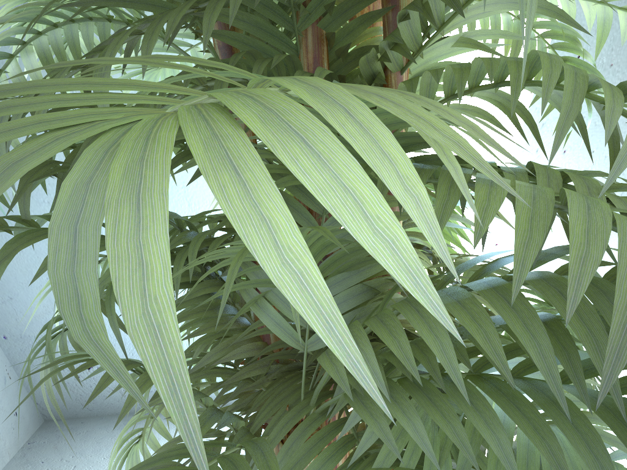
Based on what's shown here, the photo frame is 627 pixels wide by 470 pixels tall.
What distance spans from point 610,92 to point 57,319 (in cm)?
47

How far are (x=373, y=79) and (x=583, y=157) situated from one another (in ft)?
4.90

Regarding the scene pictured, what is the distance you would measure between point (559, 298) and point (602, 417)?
67mm

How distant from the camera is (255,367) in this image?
1.75ft

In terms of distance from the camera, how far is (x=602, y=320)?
0.88 ft

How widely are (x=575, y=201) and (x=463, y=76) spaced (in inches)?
6.5

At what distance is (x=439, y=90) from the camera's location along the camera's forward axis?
55 centimetres

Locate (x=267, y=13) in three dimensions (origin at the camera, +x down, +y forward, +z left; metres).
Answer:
(-0.20, 0.49, 0.04)

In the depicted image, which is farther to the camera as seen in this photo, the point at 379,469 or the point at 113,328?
the point at 113,328

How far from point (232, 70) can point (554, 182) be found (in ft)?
0.71

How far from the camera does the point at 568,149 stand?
5.58ft

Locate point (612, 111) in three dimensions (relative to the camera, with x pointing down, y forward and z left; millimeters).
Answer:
(-70, 307, -169)

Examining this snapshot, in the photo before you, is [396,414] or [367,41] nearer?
[396,414]

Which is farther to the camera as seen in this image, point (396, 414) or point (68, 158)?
point (68, 158)

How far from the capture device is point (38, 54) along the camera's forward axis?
2.02 ft

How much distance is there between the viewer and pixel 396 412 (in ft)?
1.08

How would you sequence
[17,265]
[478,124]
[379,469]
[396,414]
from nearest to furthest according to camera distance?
1. [396,414]
2. [379,469]
3. [17,265]
4. [478,124]

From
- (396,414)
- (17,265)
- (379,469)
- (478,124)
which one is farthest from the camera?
(478,124)

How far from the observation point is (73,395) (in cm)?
229

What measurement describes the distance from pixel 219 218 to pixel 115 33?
0.19 metres

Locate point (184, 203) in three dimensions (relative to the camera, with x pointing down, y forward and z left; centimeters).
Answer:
(-10, 167, 40)

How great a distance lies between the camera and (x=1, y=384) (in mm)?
2017

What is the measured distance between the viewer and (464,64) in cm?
39
